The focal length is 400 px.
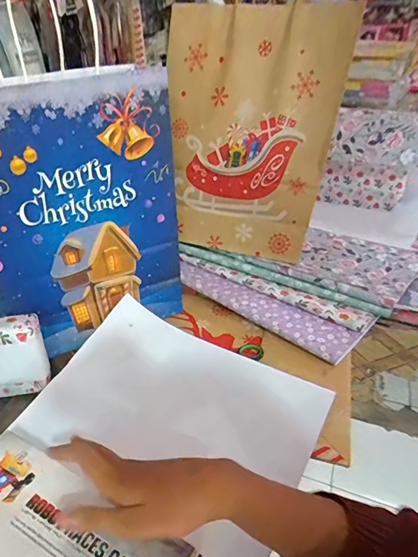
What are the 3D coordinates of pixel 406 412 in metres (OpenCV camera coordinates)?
(0.873, 0.615, 1.865)

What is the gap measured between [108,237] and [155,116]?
0.155 meters

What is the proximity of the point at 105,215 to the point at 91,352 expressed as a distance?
0.183 metres

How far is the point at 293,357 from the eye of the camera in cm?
57.3

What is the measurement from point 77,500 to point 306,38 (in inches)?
23.31

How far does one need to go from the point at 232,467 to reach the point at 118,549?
4.33 inches

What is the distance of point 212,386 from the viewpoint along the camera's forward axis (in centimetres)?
49.8

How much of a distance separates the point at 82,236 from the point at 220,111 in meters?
0.279

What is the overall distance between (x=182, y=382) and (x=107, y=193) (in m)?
0.258

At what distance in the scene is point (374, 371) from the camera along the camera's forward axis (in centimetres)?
216.0

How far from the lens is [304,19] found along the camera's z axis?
1.822 ft

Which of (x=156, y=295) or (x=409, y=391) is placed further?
(x=409, y=391)

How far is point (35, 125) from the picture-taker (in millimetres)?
432

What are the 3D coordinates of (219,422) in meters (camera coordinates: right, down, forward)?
(0.012, 0.174, 0.464)

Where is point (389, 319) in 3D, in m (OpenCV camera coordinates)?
(0.254, 0.065, 0.614)

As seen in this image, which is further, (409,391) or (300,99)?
(409,391)

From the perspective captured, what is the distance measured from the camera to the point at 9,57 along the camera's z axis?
75.2 centimetres

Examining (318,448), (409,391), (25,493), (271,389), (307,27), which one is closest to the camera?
(25,493)

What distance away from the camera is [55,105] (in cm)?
43.5

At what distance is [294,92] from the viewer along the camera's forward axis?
1.967 ft

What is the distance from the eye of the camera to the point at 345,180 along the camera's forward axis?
917mm

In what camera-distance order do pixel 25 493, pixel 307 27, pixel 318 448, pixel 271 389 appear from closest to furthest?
pixel 25 493 → pixel 318 448 → pixel 271 389 → pixel 307 27

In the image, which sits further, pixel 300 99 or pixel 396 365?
pixel 396 365
